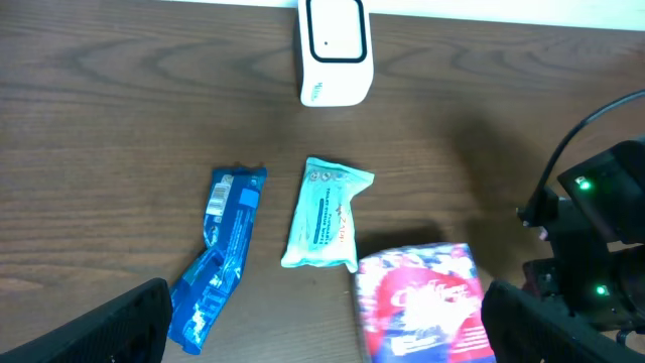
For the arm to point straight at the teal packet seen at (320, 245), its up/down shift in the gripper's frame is 5.4in down.
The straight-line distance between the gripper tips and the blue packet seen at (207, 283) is 9.8in.
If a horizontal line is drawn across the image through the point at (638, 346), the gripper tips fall above it.
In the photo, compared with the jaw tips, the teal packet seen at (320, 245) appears higher.
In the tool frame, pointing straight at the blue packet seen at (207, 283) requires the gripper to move down.
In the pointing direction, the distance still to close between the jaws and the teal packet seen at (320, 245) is 8.2in.
